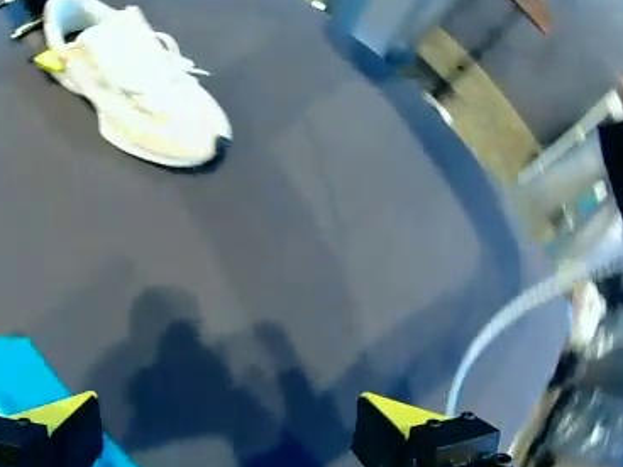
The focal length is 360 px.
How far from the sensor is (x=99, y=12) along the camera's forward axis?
1.021ft

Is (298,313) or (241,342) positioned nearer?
(241,342)

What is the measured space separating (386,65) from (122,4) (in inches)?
17.27

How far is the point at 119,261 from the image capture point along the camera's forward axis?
0.330m

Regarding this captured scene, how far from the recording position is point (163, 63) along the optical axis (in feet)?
1.035

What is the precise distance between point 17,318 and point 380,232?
433 millimetres

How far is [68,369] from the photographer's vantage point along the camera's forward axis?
0.916ft

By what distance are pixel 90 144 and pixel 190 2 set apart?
0.302 metres

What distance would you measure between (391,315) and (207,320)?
217mm

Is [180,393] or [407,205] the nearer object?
[180,393]

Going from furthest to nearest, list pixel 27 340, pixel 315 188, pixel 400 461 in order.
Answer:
pixel 315 188, pixel 27 340, pixel 400 461

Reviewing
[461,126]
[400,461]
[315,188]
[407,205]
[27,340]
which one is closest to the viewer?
[400,461]

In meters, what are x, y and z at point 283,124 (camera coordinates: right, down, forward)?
(-0.031, -0.140, 0.444)

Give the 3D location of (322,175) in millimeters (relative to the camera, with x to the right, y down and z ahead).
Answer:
(15, -72, 439)

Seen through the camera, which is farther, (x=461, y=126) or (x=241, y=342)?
(x=461, y=126)

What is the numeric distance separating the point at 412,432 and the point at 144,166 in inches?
15.00

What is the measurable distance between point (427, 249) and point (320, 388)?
8.94 inches

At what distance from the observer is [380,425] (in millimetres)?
88

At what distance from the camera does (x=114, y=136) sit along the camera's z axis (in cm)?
34.5

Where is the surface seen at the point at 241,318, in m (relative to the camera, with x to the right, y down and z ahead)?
(-0.071, 0.088, 0.357)

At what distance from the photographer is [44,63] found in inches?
12.40

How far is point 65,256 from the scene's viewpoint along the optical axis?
0.310 meters

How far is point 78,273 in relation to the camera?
31.1 centimetres
